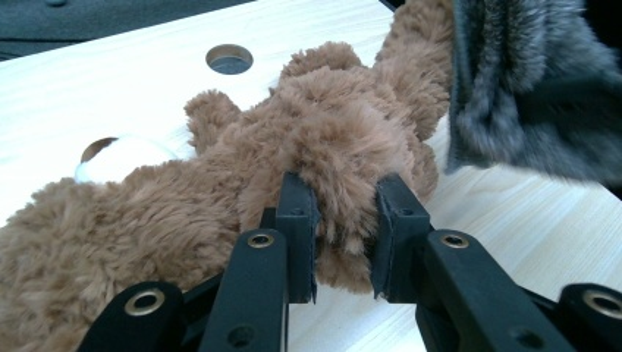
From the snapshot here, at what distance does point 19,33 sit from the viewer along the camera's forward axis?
1137 millimetres

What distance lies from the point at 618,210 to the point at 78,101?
0.535 meters

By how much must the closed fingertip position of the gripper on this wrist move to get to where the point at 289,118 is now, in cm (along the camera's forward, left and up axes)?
(0.5, 1.8, 2.9)

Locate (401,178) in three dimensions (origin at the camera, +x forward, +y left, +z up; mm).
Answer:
(98, -28, -1)

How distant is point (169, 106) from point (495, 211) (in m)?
0.321

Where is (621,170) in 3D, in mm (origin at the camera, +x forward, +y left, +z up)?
(147, -144, 3)

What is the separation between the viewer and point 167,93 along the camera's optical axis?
0.306 meters

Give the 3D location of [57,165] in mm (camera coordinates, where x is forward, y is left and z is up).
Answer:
(250, 201, 9)

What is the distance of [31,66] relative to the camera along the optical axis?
296 mm

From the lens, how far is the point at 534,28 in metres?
0.148

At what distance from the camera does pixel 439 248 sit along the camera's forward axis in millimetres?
68

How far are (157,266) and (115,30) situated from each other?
146.2 cm

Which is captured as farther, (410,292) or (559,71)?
(559,71)

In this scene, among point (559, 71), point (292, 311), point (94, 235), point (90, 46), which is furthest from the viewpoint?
point (90, 46)

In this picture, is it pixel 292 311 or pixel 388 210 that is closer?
pixel 388 210

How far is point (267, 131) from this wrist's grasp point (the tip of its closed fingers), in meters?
0.038

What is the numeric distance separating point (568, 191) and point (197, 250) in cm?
37.8

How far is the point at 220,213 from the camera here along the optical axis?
11.0 centimetres

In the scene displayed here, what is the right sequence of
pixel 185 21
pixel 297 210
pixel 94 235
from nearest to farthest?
pixel 297 210, pixel 94 235, pixel 185 21

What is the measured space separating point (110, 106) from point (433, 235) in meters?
0.310

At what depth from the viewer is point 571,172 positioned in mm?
159

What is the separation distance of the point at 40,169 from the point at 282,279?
0.278 meters

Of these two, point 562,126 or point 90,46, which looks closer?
point 562,126

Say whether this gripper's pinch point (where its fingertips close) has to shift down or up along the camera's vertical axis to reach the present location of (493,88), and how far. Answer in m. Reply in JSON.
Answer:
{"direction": "up", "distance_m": 0.053}

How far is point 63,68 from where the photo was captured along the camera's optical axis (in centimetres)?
30.1

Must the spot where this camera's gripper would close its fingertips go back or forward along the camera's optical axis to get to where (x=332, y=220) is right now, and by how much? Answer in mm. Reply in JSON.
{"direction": "back", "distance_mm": 22}

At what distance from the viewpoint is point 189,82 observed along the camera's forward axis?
317 mm
